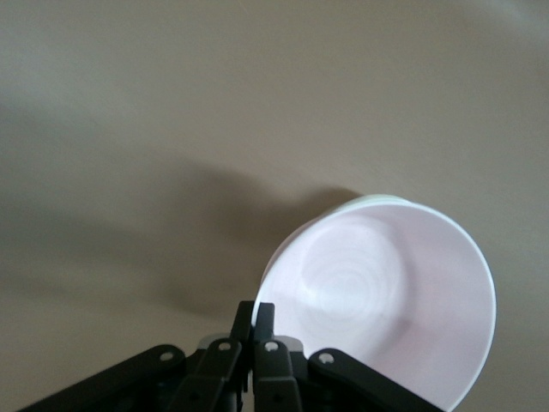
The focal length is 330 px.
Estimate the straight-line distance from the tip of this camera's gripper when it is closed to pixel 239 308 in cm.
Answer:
2.1

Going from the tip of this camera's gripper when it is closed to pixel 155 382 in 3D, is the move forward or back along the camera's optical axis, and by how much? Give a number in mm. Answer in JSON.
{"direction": "back", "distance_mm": 62}

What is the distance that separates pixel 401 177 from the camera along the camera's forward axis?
28.4 cm

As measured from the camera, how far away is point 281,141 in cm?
25.9

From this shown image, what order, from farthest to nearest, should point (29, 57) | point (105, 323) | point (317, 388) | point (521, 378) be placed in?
1. point (521, 378)
2. point (105, 323)
3. point (29, 57)
4. point (317, 388)

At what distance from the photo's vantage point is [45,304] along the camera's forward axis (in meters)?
0.24

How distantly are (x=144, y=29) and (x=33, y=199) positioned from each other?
14.2 centimetres

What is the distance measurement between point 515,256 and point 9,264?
16.82 inches

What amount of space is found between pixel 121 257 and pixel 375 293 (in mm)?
181

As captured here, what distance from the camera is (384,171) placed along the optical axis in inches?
11.02

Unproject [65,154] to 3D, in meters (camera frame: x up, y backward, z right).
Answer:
(0.039, -0.230, -0.147)

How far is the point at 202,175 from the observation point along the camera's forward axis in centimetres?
25.0

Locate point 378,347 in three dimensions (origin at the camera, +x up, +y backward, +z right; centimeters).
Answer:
(-8.0, -19.2, 5.9)

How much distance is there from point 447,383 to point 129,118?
0.829 feet

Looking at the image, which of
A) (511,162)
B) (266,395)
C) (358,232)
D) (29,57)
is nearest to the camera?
(266,395)

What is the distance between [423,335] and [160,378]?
5.57 inches

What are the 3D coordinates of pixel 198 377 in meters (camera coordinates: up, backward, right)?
(-0.047, -0.093, -0.022)

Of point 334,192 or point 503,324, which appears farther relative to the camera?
point 503,324

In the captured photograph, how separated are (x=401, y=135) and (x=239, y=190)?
14.4 cm

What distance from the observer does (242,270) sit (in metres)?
0.26

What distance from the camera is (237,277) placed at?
10.39 inches

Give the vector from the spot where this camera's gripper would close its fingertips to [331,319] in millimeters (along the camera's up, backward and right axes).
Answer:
(-3, -32, 42)

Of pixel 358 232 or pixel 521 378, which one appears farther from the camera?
pixel 521 378

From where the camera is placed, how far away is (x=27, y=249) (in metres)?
0.23

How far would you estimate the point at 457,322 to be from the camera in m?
0.17

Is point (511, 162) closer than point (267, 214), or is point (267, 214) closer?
point (267, 214)

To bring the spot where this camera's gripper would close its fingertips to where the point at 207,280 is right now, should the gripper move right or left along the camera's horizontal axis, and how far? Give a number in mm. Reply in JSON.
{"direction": "left", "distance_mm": 44}
